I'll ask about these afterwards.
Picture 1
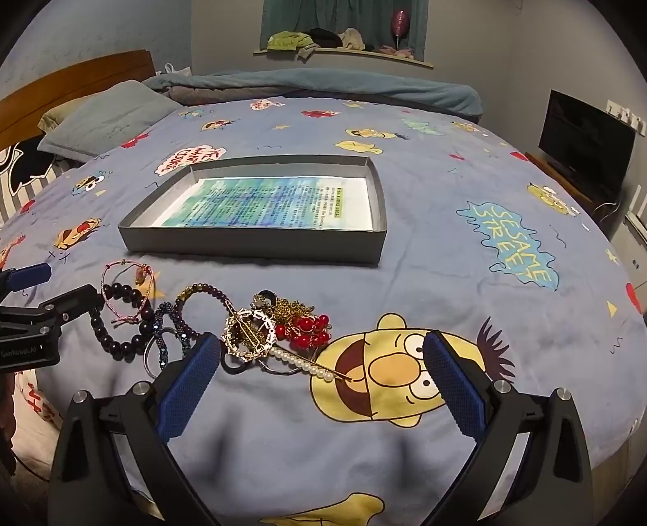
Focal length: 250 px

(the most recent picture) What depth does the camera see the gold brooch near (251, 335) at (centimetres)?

about 17.5 centimeters

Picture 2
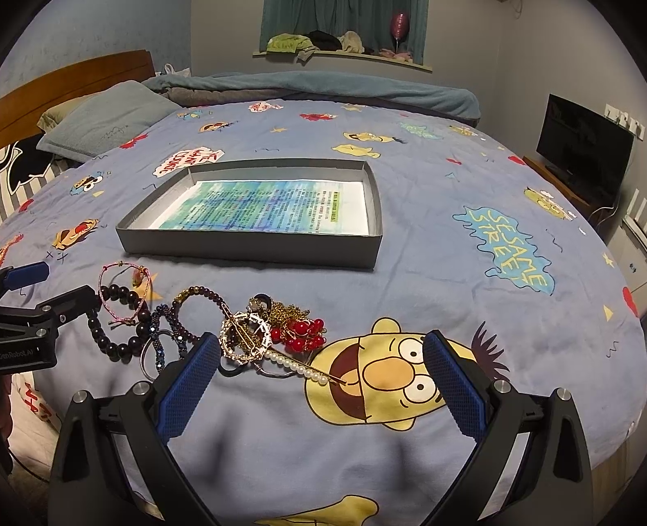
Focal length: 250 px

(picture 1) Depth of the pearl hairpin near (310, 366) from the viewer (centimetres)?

about 16.0 centimeters

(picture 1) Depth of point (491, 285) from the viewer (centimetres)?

about 20.4 centimeters

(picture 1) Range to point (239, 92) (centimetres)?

about 97.2 centimeters

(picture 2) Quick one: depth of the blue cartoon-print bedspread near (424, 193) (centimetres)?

about 34.6 centimeters

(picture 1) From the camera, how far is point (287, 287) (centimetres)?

about 20.5 centimeters

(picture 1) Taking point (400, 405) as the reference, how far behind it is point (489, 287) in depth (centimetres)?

about 5.6 centimeters

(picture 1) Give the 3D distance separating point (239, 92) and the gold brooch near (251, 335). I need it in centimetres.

about 124.0 centimeters

